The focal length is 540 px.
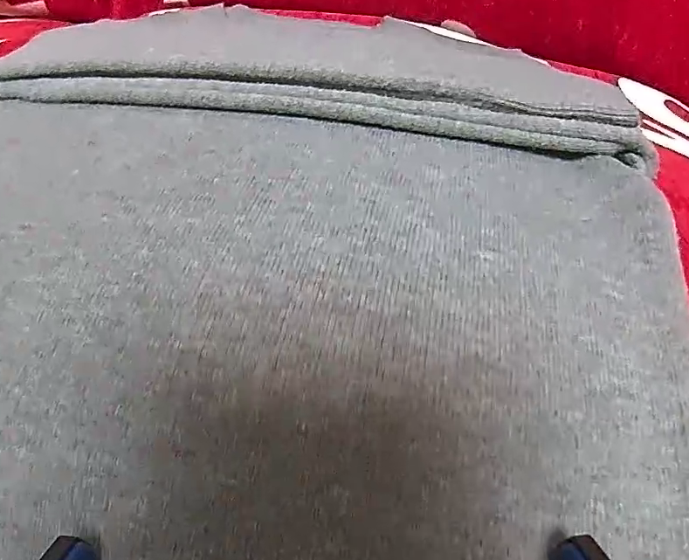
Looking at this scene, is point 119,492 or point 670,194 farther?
point 670,194

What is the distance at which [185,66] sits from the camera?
22.6 cm

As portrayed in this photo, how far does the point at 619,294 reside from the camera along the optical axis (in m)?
0.154

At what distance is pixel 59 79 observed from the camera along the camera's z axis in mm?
233

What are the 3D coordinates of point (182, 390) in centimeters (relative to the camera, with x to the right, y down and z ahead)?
(-3.8, 2.5, 12.1)

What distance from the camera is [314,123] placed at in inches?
8.39

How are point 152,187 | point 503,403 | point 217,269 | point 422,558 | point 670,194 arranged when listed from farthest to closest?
point 670,194 → point 152,187 → point 217,269 → point 503,403 → point 422,558

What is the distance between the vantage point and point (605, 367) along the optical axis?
0.133 m

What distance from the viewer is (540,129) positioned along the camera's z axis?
0.213 metres

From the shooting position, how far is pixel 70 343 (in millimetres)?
128

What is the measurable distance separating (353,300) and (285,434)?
0.141 feet

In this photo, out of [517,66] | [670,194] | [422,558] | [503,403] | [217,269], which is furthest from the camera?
[517,66]

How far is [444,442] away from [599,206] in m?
0.125

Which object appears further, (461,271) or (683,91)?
(683,91)

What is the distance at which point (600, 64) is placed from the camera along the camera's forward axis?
1.266 ft

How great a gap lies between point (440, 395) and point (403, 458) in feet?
0.063

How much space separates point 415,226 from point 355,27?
276 millimetres

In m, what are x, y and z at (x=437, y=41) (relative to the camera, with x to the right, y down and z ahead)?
(0.064, -0.168, 0.346)

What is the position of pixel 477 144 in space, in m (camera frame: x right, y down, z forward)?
(0.054, -0.058, 0.215)

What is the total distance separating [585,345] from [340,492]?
3.16 inches

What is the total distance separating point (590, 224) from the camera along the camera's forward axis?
180 mm

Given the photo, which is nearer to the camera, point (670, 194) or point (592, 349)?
point (592, 349)

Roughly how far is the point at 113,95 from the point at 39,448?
0.175m
